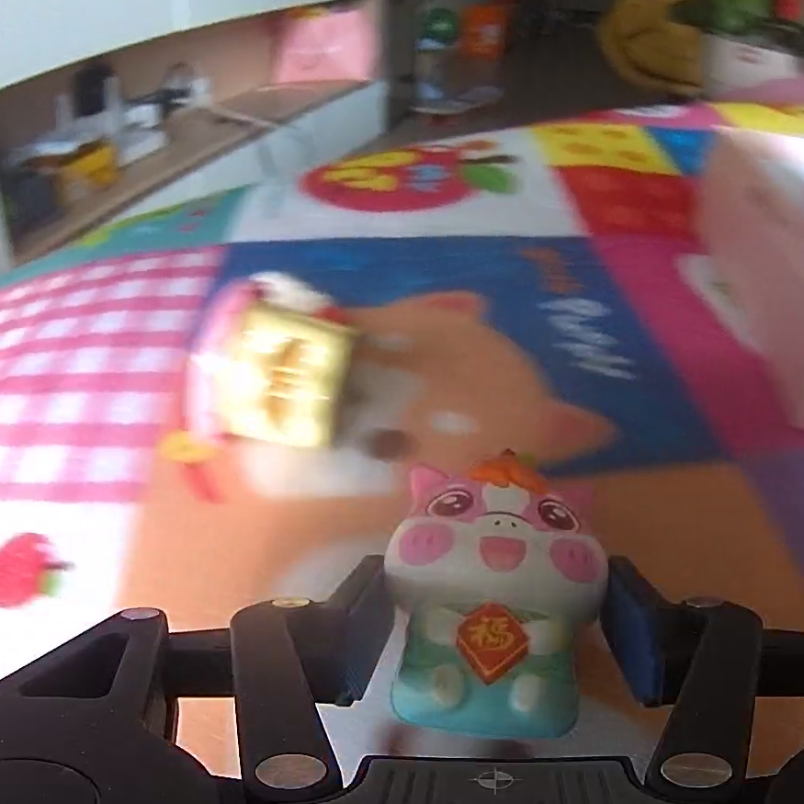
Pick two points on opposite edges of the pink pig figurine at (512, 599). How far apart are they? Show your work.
True size: about 3.9 cm
Opposite edges: (397, 599), (603, 599)
Size in the image = 603 - 397 = 206 px
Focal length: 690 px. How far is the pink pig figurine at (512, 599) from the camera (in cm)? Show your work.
Distance = focal length * true size / size in the image = 690 * 3.9 / 206 = 13.1 cm
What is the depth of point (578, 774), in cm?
6.1
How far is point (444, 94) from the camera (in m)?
2.82
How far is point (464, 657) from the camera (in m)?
0.12
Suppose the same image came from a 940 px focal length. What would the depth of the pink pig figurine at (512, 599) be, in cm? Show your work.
Distance = focal length * true size / size in the image = 940 * 3.9 / 206 = 17.8 cm
